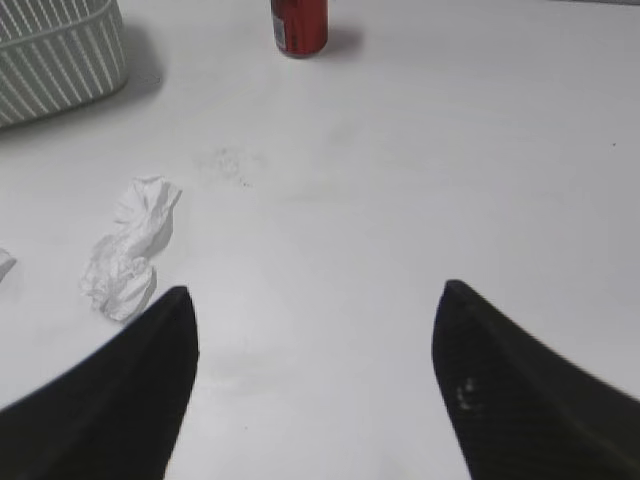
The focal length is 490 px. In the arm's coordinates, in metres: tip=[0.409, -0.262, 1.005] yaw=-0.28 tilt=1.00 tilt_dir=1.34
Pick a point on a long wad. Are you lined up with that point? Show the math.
Long wad: at (126, 251)
Going straight down, the gripper lands at: (342, 453)
Gap right in the picture ≈ -0.162 m
Gap up in the picture ≈ 0.148 m
Picture right, in the arm's axes = (cos(yaw), sin(yaw)) = (cos(-0.28), sin(-0.28)) = (0.961, -0.276)
Picture up, in the arm's axes = (-sin(yaw), cos(yaw)) = (0.276, 0.961)
Move = gap right × picture right + gap up × picture up = -0.162 × (0.961, -0.276) + 0.148 × (0.276, 0.961) = (-0.115, 0.187) m
Target = tip + move = (0.409, -0.262) + (-0.115, 0.187) = (0.294, -0.075) m
Distance to move = √((-0.115)² + 0.187²) = 0.220 m
Lined up (within 0.02 m)? 0.220 ≥ 0.02, so no
